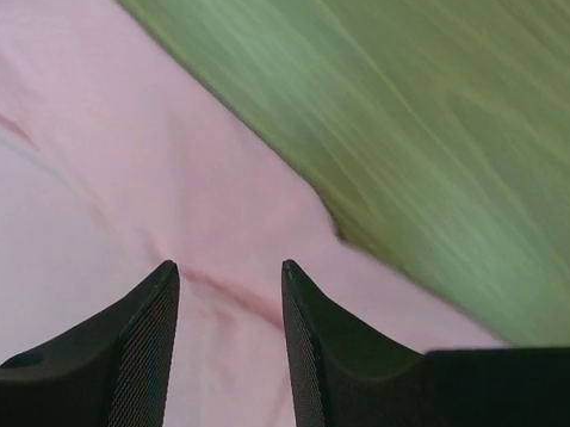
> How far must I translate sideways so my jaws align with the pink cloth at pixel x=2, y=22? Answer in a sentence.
The left/right gap between the gripper fingers and the pink cloth at pixel x=2, y=22 measures 0.16 m to the left.
